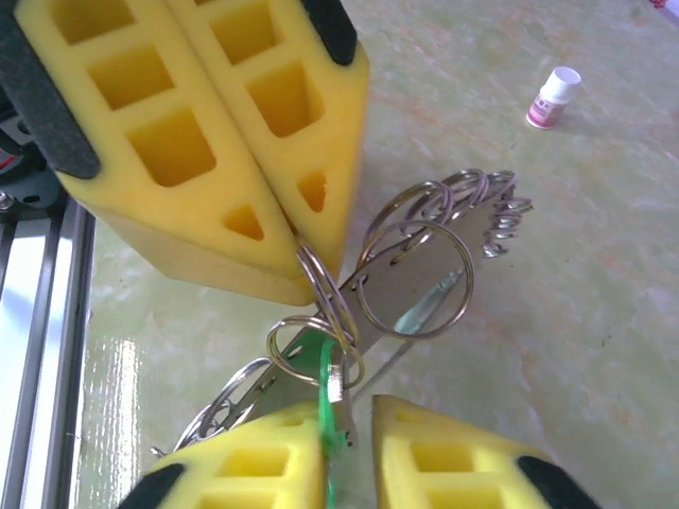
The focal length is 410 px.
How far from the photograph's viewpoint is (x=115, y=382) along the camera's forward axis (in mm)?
238

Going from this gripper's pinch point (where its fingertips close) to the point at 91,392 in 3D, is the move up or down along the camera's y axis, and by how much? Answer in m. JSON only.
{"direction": "down", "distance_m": 0.042}

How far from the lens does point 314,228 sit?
0.064 metres

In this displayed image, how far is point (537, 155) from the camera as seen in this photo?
380 millimetres

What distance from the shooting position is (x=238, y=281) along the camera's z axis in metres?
0.070

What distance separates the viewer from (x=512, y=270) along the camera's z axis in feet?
1.009

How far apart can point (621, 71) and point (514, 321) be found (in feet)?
1.249

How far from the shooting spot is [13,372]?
23.8 centimetres

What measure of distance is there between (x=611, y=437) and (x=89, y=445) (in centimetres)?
30.0

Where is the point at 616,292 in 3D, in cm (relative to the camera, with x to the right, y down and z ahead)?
(20.5, 2.8, 30.5)

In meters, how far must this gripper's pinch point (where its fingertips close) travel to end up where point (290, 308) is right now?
0.184

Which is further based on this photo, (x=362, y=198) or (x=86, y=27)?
(x=362, y=198)

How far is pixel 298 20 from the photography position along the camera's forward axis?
6.6 centimetres

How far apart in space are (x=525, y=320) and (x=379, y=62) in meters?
0.307

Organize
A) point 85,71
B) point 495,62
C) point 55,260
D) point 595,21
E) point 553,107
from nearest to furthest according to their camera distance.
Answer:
point 85,71 → point 55,260 → point 553,107 → point 495,62 → point 595,21

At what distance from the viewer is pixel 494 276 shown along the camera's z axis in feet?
0.994

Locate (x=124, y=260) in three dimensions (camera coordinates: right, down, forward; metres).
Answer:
(-0.149, 0.004, 0.281)

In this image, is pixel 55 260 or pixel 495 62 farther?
pixel 495 62

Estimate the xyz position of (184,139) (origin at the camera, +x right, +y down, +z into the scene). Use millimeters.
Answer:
(-24, -18, 63)

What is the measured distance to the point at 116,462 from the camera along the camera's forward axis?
217 mm

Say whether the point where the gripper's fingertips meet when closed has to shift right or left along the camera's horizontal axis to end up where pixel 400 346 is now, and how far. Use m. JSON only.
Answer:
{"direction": "right", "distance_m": 0.035}

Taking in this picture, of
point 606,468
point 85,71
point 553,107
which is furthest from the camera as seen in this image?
point 553,107

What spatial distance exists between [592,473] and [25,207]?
40.3 centimetres

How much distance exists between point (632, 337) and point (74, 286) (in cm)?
38.2

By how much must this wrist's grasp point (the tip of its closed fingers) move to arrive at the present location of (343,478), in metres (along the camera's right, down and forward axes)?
(-0.001, 0.085, 0.130)

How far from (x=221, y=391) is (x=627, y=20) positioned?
2.192ft

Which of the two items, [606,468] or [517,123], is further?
[517,123]
